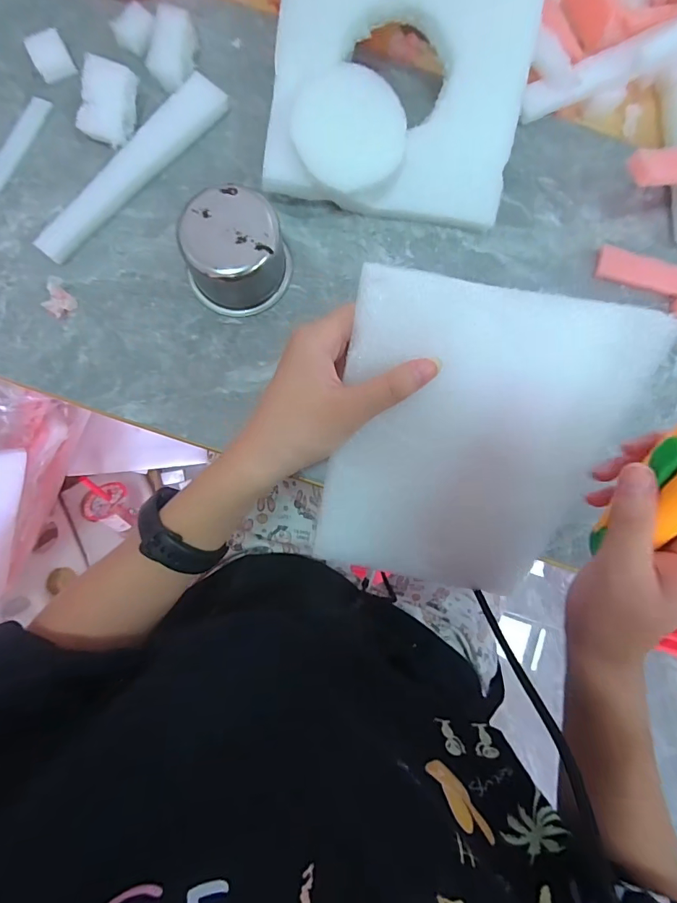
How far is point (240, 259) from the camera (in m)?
0.284
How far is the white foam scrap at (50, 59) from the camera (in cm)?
33.8
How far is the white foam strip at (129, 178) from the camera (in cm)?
32.3
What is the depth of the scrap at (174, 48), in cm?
33.0
